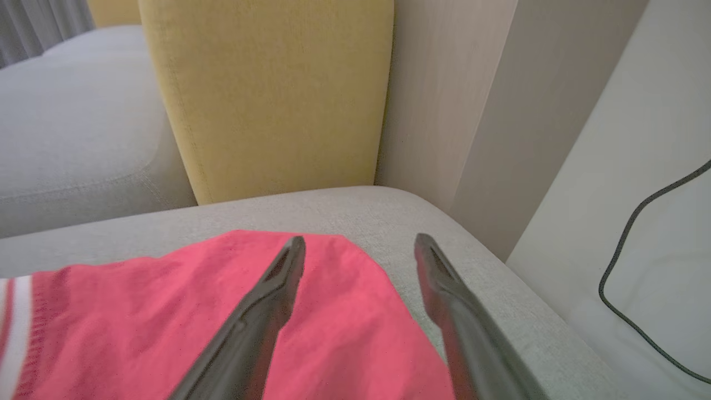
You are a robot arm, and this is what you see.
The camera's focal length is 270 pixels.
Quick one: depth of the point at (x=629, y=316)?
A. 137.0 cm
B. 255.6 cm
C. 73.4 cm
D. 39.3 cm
D
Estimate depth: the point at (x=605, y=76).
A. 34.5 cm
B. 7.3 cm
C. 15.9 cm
A
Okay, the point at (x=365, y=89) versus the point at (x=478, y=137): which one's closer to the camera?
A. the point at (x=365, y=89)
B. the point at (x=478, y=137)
B
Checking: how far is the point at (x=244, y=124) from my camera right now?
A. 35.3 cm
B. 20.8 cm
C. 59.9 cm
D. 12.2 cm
A
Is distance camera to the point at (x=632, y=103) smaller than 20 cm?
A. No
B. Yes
A
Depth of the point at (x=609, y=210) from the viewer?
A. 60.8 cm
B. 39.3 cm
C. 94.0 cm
B
